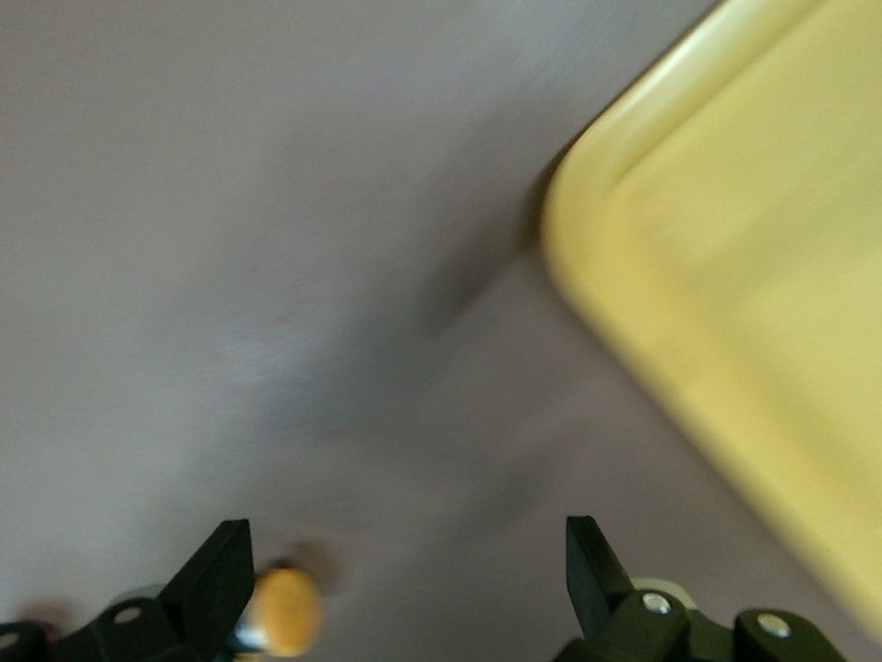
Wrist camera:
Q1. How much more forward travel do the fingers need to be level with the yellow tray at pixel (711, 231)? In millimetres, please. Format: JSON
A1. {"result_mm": 36}

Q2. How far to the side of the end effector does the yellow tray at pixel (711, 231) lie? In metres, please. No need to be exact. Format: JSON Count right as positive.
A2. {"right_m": 0.11}

